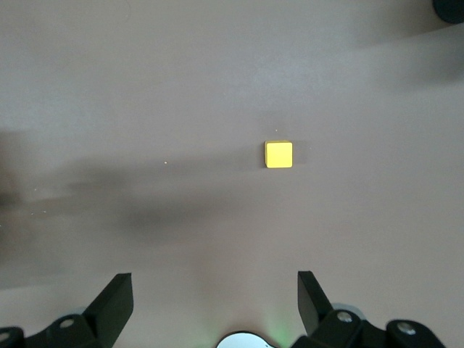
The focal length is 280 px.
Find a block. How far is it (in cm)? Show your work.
Location: (279, 154)
Opposite edges: (264, 154), (293, 154)
Span in pixels = 293 - 264 = 29 px
Actual span ≈ 5.6 cm
Distance from the camera = focal length · actual span / span in pixels = 280 · 5.6 / 29 = 54.1 cm
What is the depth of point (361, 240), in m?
0.633
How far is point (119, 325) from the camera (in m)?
0.132
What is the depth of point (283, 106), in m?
0.574
